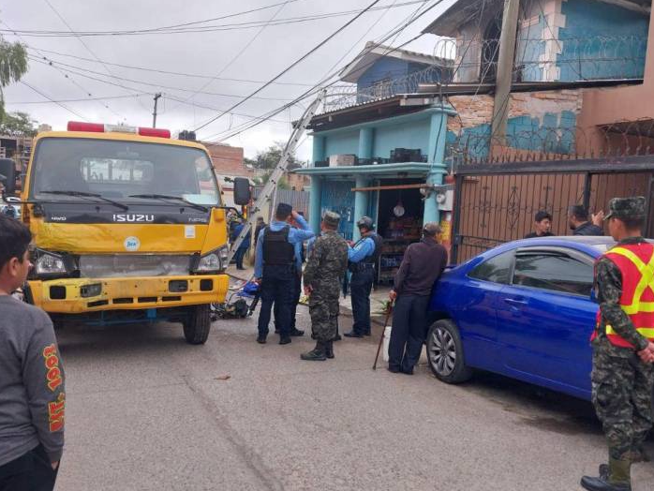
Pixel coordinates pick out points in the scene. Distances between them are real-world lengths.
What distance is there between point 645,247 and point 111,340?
242 inches

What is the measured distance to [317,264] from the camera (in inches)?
278

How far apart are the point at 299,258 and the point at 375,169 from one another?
4929 millimetres

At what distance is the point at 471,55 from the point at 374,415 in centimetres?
1293

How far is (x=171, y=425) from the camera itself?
4.61m

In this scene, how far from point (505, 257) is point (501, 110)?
644 centimetres

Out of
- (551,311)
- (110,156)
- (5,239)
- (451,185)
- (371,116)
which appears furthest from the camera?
(371,116)

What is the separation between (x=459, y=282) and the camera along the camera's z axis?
6042 millimetres

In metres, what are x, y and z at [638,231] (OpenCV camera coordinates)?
(1.94, -0.08, 3.69)

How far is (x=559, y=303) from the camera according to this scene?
478 cm

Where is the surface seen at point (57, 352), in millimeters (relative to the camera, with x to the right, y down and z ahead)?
(-976, 389, 2130)

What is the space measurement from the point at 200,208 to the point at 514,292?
354 centimetres

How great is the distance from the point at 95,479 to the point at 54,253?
295cm

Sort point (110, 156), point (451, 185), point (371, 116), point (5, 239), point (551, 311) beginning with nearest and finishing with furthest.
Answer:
point (5, 239) → point (551, 311) → point (110, 156) → point (451, 185) → point (371, 116)

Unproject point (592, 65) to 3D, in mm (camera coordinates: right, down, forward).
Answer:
(6040, -4101, 13525)

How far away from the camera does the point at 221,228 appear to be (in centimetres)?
688

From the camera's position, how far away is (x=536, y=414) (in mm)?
5246

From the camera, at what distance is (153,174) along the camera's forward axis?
6.93 metres

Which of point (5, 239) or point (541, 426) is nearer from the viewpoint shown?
point (5, 239)

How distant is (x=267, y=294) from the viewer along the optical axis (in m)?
7.53

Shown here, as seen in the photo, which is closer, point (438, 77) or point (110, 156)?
point (110, 156)

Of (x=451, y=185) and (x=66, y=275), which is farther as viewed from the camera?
(x=451, y=185)

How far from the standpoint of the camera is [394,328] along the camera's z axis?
6.44 m
